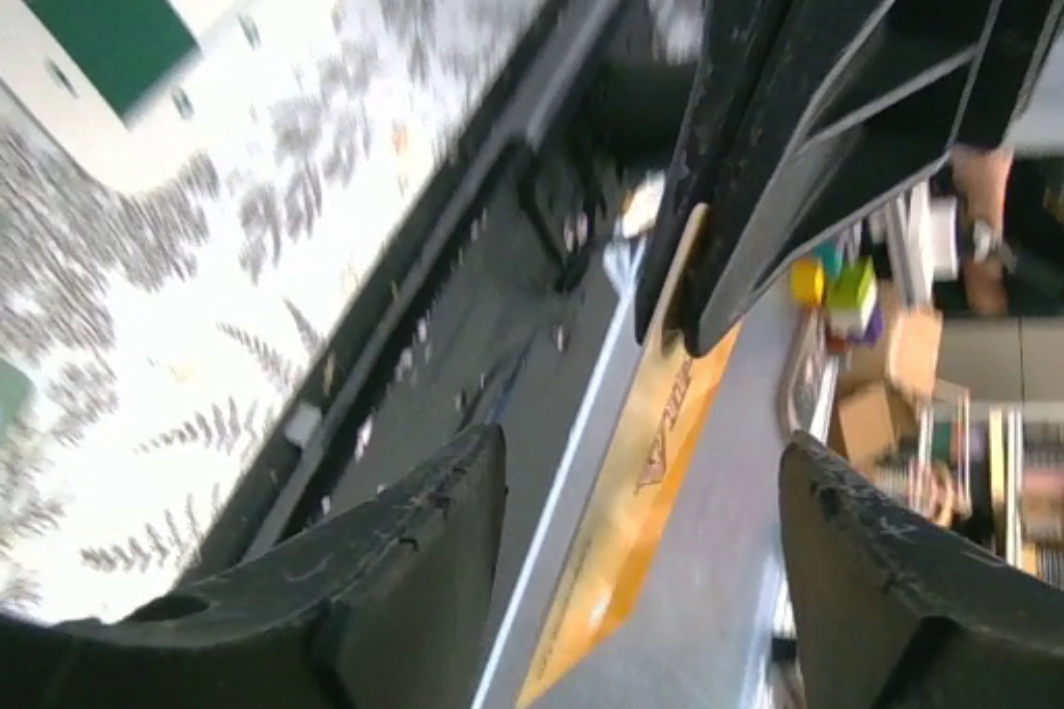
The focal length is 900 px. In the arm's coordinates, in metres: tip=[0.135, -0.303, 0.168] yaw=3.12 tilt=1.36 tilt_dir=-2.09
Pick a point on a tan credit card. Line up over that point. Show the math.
Tan credit card: at (673, 394)
Going straight down, the gripper lands at: (635, 445)
Gap right in the image ≈ 0.007 m
Gap up in the image ≈ 0.008 m
Image right, in the arm's axes = (cos(yaw), sin(yaw)) = (cos(3.12), sin(3.12)) = (-1.000, 0.022)
Image up, in the arm's axes = (-sin(yaw), cos(yaw)) = (-0.022, -1.000)
Move = gap right · image right + gap up · image up = 0.007 · (-1.000, 0.022) + 0.008 · (-0.022, -1.000) = (-0.007, -0.008) m
Target = tip + move = (0.135, -0.303) + (-0.007, -0.008) = (0.128, -0.311) m
Length of the move = √((-0.007)² + (-0.008)²) = 0.011 m
Already lined up (within 0.02 m)? 0.011 < 0.02, so yes
